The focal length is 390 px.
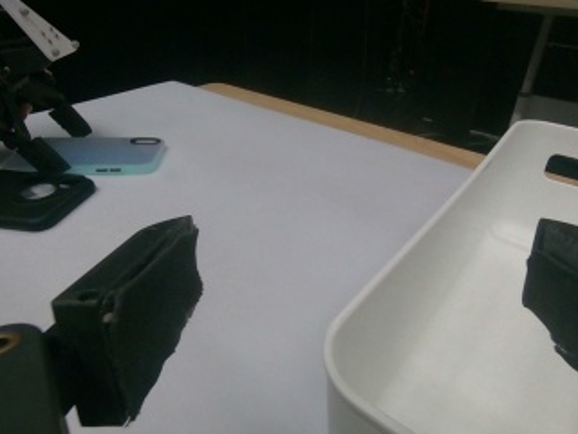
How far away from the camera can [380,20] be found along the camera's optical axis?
1427 mm

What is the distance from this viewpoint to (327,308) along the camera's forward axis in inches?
10.13

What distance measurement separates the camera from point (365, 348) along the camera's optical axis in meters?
0.15

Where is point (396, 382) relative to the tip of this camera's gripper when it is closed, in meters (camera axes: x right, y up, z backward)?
(0.040, -0.083, -0.097)

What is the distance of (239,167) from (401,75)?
174.6 centimetres

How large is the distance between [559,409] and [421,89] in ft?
6.70

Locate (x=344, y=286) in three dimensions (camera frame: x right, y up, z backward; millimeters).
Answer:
(39, -49, -273)

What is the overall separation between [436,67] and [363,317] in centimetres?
195.8

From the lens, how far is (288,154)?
17.85 inches

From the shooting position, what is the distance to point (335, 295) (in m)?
0.27

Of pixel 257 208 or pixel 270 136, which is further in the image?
pixel 270 136

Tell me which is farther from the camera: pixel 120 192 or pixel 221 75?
pixel 221 75

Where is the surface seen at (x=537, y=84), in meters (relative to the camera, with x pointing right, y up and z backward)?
(1.084, 0.580, -1.619)

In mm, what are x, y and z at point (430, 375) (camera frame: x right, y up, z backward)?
(79, -88, -213)

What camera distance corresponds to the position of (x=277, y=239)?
0.32 m

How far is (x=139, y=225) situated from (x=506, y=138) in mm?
289

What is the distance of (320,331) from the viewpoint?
0.24 meters

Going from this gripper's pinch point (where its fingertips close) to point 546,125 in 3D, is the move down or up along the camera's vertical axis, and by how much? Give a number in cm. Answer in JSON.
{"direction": "up", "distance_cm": 7.3}

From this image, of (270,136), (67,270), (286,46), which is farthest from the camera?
(286,46)

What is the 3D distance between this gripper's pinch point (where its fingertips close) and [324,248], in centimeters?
19.9

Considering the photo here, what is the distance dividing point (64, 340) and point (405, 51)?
6.921 feet

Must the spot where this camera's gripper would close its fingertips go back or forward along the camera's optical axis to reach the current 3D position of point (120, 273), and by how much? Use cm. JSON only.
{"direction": "back", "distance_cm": 4.1}

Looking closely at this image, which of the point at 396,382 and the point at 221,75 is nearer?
the point at 396,382

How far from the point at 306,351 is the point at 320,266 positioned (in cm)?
7.6

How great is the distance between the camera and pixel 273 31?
1.52m

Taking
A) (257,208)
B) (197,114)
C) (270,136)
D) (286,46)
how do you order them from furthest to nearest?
(286,46) > (197,114) > (270,136) > (257,208)

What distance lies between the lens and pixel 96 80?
1195 mm
